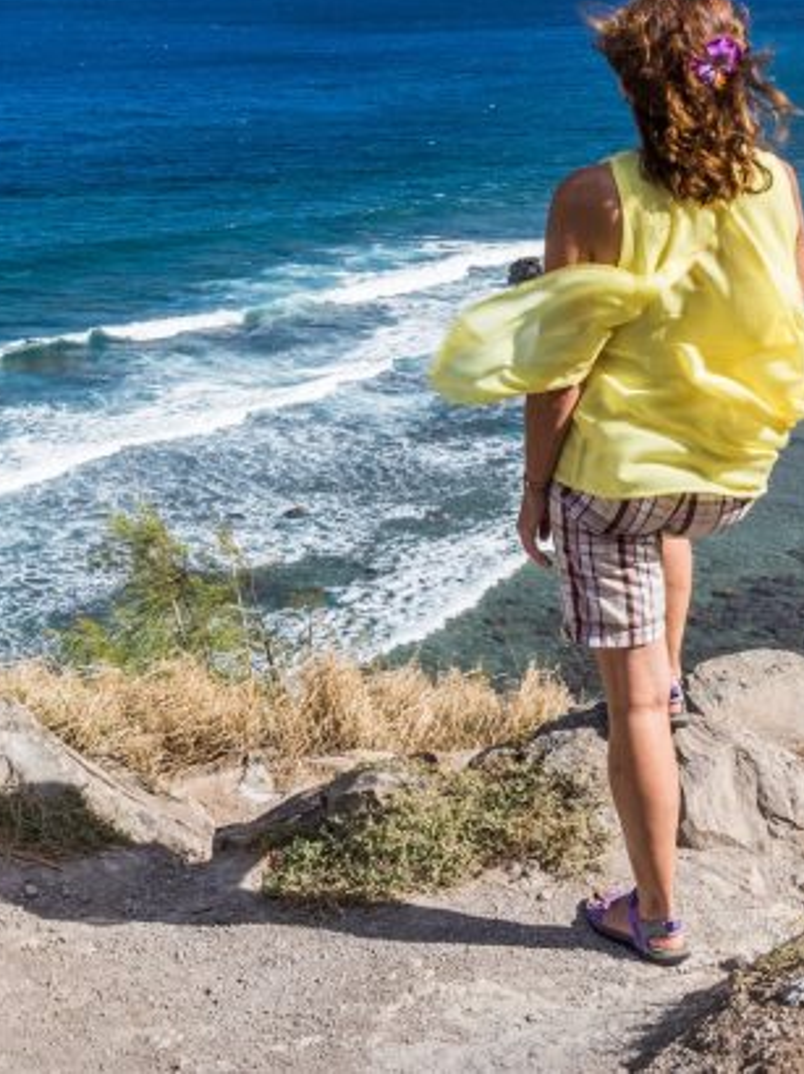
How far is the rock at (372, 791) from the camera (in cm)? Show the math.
Opposite edges: (322, 801), (423, 776)
True span ~ 35.0 cm
Apparent span = sqrt((423 - 322)**2 + (801 - 776)**2) = 104 px
Focal length ~ 1610 px
Depth = focal length * true span / apparent span = 1610 * 35.0 / 104 = 541.8 cm
